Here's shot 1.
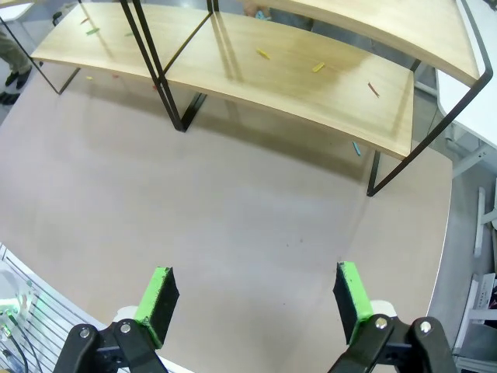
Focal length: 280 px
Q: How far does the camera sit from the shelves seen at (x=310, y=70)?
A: 41 centimeters.
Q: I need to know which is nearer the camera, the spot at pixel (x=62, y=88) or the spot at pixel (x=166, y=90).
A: The spot at pixel (x=166, y=90).
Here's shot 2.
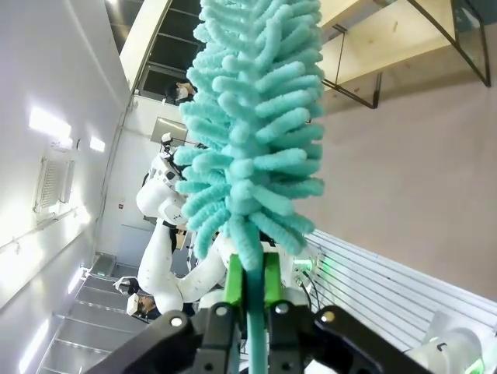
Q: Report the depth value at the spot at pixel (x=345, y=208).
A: 84 centimeters.
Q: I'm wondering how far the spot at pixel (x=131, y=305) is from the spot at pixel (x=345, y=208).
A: 67 centimeters.
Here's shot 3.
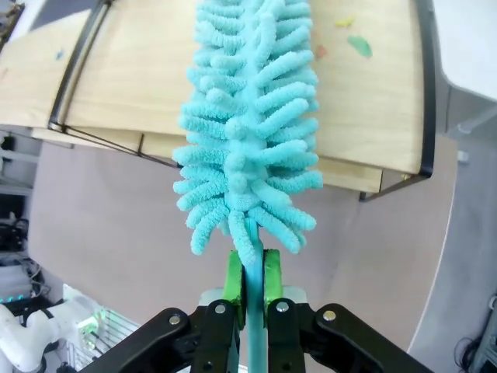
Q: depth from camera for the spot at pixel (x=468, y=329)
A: 111 centimeters.
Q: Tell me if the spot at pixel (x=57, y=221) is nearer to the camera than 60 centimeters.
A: No.
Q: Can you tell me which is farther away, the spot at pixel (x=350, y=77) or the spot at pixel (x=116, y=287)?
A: The spot at pixel (x=116, y=287).
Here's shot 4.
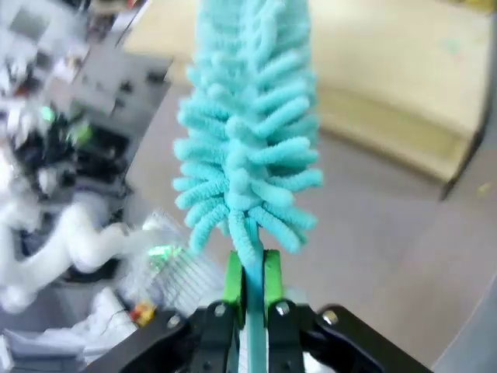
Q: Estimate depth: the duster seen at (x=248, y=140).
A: 11 centimeters.
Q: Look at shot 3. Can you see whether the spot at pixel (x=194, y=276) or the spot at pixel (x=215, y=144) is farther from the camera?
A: The spot at pixel (x=194, y=276).
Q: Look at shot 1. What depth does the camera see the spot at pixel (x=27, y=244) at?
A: 48 centimeters.
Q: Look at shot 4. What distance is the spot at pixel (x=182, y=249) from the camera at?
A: 103 centimeters.
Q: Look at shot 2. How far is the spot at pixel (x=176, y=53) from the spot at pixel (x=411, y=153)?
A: 649 centimeters.
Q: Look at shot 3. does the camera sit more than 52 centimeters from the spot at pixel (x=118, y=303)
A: Yes.
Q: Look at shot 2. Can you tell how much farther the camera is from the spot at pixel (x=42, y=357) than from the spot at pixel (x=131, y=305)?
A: 177 centimeters.
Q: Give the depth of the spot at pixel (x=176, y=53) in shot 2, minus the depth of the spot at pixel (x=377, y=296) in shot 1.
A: 543 centimeters.
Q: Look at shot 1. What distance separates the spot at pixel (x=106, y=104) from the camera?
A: 59 centimeters.
